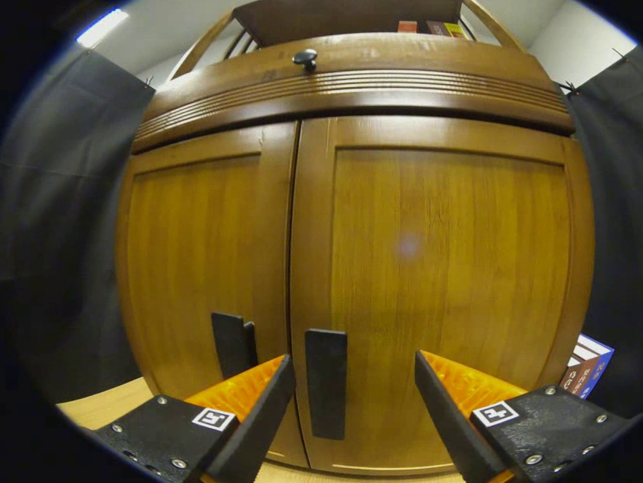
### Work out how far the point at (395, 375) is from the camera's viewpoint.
19 centimetres

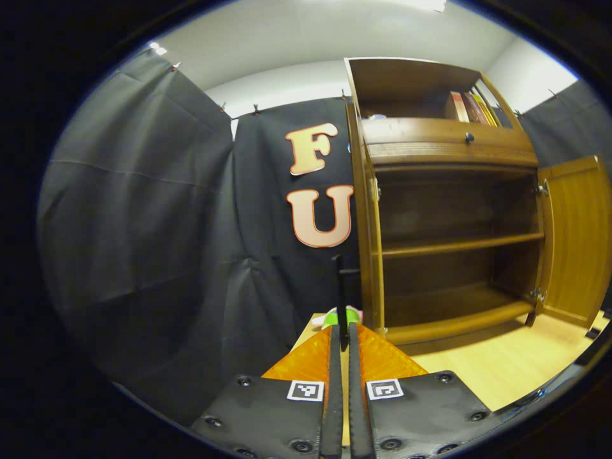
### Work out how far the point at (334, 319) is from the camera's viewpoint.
67 centimetres

